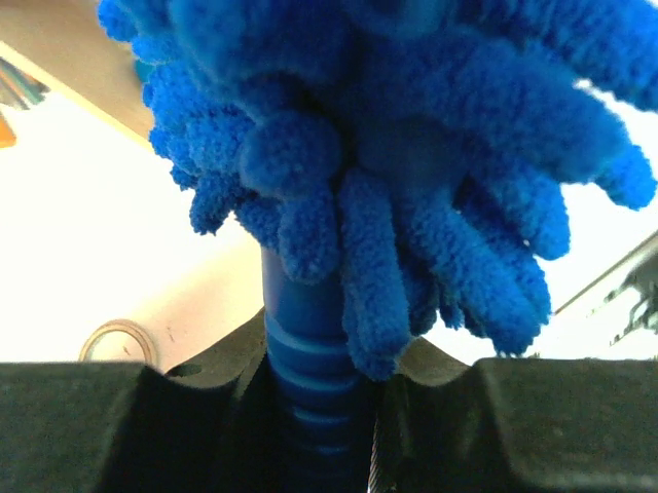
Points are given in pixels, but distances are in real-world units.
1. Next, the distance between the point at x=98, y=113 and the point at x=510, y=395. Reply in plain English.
16.8 in or so.
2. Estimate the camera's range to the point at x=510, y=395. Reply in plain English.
1.4 in.
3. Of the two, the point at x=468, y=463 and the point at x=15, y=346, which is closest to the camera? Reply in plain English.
The point at x=468, y=463, it seems.
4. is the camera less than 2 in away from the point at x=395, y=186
no
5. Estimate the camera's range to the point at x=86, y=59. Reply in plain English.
It's 15.2 in away.
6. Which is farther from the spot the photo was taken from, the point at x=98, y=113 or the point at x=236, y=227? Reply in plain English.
I think the point at x=236, y=227.
